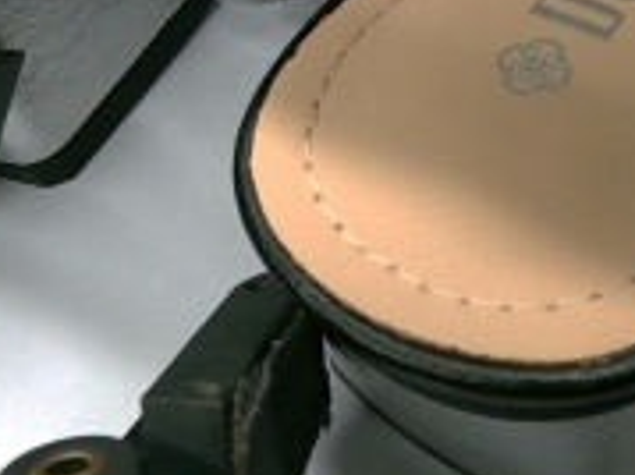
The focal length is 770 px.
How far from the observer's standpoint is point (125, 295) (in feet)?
0.433

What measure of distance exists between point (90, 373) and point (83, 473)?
6.6cm

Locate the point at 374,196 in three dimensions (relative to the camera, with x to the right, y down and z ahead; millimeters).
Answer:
(5, -4, 69)

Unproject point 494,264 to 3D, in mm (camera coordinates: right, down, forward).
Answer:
(15, 2, 62)

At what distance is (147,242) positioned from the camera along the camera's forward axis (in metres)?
0.136

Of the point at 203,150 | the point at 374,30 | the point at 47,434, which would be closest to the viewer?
the point at 374,30

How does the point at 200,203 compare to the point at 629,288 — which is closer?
the point at 629,288

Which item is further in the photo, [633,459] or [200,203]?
[200,203]

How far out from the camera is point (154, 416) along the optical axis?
6.5 cm

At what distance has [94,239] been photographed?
0.457 ft

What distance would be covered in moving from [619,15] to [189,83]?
0.096 metres

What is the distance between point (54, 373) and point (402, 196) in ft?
0.262

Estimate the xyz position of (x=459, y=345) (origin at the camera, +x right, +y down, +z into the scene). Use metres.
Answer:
(0.011, 0.008, 0.059)

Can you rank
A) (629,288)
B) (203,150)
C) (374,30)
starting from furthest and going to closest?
(203,150), (374,30), (629,288)

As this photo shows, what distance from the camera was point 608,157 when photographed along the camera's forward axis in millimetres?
65

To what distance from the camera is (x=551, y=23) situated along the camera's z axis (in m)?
0.074

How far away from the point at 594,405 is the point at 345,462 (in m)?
0.058

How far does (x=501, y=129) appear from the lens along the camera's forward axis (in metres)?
0.069

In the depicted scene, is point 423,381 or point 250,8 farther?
point 250,8

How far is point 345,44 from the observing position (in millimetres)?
79

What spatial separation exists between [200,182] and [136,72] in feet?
0.086

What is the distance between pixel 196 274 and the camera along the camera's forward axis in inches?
5.15

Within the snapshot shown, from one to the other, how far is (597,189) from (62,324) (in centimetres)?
9.5
